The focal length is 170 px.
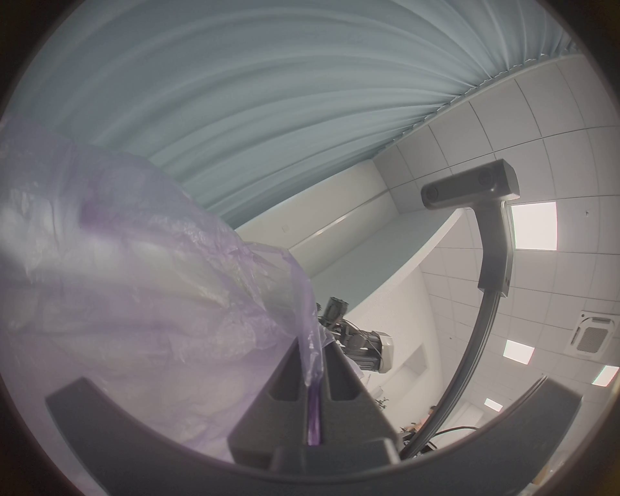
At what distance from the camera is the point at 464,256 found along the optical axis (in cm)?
188.7

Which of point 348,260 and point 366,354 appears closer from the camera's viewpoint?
point 366,354

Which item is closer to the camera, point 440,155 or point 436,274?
point 440,155

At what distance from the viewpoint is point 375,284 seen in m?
1.292

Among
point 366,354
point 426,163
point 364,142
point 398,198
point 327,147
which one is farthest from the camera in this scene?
point 398,198

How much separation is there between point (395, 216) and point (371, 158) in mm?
1013

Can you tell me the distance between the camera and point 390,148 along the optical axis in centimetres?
199.3

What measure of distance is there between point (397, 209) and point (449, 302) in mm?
2059

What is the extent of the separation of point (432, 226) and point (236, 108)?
1.919 meters

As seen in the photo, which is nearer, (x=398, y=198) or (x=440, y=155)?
(x=440, y=155)

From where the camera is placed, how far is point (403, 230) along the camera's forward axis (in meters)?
1.935

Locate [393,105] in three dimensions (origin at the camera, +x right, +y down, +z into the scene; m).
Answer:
(0.501, -0.862, 0.752)

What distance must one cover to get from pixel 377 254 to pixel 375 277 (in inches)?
18.52

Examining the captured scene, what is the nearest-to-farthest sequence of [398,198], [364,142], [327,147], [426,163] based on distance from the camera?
[327,147], [364,142], [426,163], [398,198]

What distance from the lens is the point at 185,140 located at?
33.7 cm

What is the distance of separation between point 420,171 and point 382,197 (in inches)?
28.93

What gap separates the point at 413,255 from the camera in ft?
4.301

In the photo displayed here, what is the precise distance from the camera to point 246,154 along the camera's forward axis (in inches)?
25.05

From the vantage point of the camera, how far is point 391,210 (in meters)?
2.546

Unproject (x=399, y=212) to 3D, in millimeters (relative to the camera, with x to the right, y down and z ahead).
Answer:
(1487, -592, 2564)

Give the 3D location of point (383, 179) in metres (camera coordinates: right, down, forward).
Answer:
(1.179, -1.111, 2.448)

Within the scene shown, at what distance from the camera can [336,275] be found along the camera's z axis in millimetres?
1879

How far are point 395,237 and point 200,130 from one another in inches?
80.65
